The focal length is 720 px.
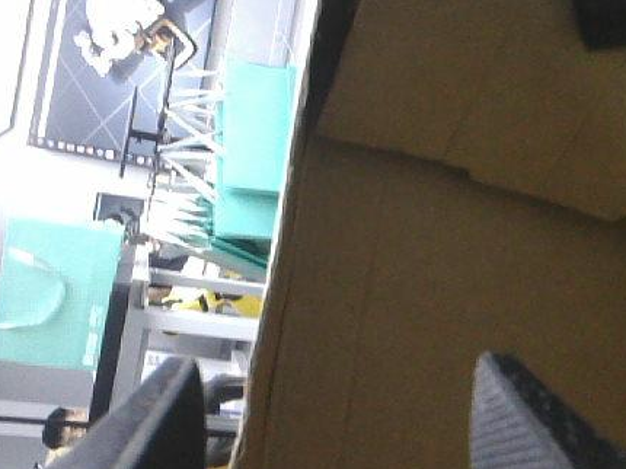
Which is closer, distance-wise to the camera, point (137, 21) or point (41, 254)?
point (41, 254)

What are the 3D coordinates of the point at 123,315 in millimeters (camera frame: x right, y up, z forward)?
(-488, -208, 1880)

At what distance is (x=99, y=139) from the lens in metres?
5.421

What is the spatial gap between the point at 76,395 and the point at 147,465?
5.488 m

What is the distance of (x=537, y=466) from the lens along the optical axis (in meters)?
0.088

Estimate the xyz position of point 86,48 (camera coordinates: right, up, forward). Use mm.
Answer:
(-1660, 1368, 5348)

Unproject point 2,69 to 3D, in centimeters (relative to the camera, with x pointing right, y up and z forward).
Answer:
(-225.1, 120.4, 531.8)

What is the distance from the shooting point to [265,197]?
6.958 ft

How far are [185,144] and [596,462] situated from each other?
2186 mm

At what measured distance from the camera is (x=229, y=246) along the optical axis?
217.0 cm

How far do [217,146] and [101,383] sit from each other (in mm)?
746

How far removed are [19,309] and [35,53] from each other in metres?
3.665

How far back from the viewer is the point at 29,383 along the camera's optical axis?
5.378 m

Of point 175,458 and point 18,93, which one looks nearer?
point 175,458

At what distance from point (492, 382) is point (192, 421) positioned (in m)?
0.045

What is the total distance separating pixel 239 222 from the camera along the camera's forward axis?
2083 mm

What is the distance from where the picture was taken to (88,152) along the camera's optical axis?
17.776ft

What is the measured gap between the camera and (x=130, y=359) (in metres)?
1.950

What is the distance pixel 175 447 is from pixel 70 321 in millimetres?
2254

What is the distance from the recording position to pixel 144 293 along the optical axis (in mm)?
1998

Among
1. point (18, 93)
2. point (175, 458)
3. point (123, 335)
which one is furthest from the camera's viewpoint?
point (18, 93)

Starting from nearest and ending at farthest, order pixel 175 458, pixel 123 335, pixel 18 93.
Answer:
pixel 175 458 → pixel 123 335 → pixel 18 93

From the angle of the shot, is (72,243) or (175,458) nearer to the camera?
(175,458)
